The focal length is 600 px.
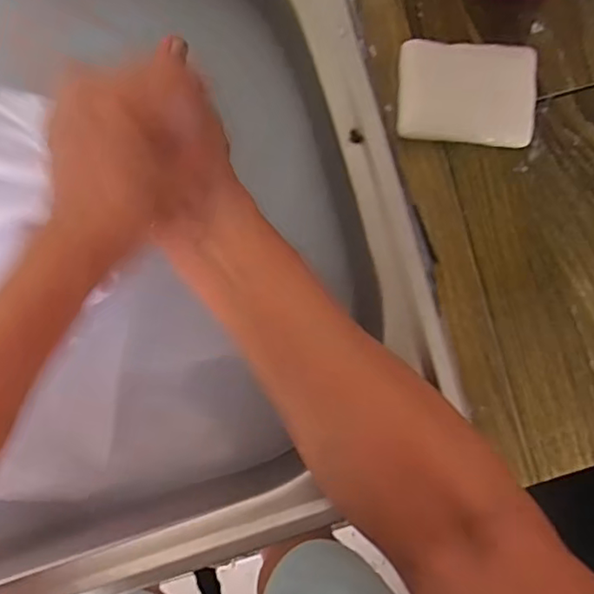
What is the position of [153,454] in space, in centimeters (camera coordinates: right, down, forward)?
(-9.4, 10.3, 38.9)

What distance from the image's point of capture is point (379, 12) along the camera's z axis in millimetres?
346

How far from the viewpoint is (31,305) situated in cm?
27.7

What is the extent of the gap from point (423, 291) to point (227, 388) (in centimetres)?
14.6

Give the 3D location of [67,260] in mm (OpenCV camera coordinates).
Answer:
(-109, -17, 282)

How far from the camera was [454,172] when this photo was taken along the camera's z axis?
352 millimetres

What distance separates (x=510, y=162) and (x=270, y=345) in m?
0.180

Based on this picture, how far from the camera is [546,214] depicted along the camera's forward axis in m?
0.357

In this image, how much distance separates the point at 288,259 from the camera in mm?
318

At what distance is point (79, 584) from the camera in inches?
13.00

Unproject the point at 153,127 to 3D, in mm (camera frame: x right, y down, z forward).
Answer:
(-65, -77, 269)

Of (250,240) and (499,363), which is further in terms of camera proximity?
(499,363)

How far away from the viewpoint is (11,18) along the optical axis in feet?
1.236

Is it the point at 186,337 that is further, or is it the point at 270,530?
the point at 186,337

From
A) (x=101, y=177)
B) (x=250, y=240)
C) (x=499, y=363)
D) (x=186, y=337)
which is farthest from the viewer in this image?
(x=186, y=337)

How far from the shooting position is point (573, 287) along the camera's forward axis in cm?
35.7

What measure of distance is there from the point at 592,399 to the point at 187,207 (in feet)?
0.862

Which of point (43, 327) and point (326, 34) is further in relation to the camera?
point (326, 34)

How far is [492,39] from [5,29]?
303mm

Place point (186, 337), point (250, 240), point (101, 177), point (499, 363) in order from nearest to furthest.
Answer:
point (101, 177), point (250, 240), point (499, 363), point (186, 337)

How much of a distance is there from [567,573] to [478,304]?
0.499 feet

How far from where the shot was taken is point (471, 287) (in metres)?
0.351

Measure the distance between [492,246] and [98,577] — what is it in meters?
0.293
